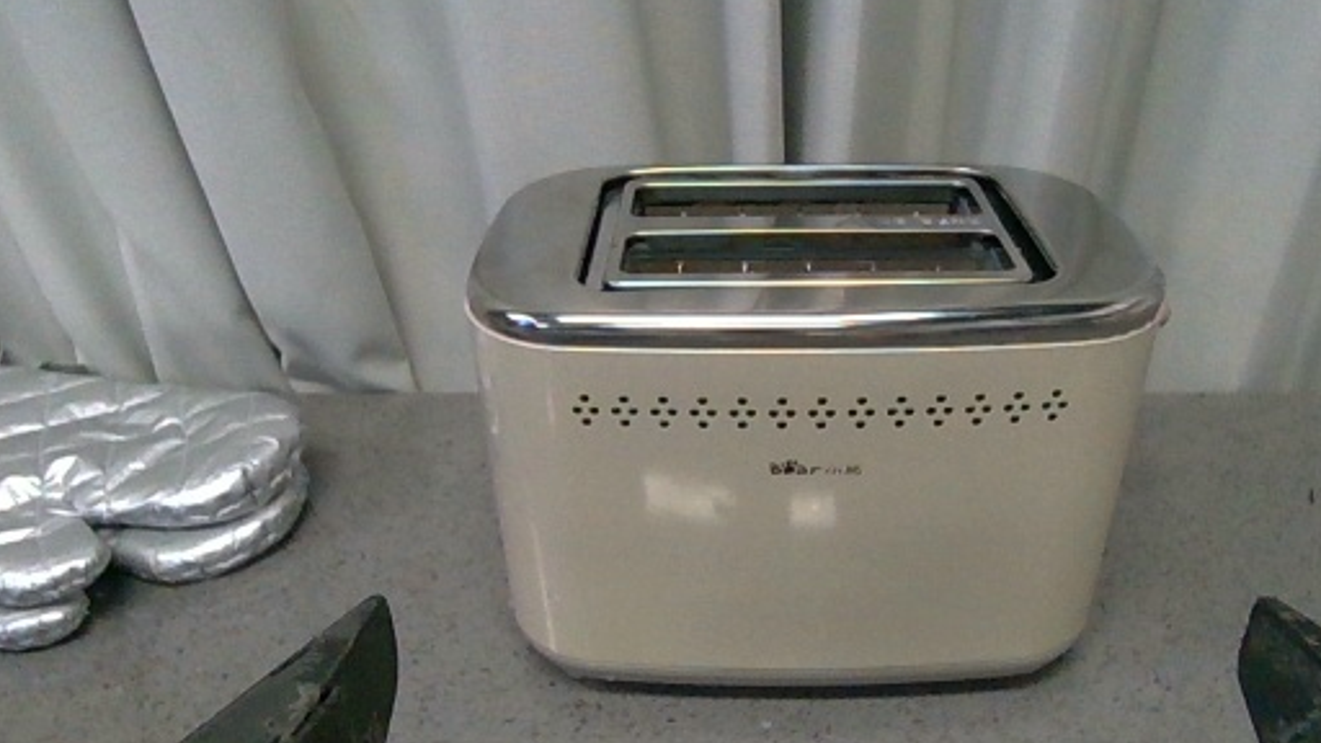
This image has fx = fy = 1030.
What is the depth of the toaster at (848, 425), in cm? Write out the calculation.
True size ≈ 23.5 cm
Endpoints: (486, 425), (1133, 425)
Apparent size = 1133 - 486 = 647 px
Distance = focal length × true size / apparent size = 1030 × 23.5 / 647 = 37.4 cm
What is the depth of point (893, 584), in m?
0.390
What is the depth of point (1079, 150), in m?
0.575
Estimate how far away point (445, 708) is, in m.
0.430
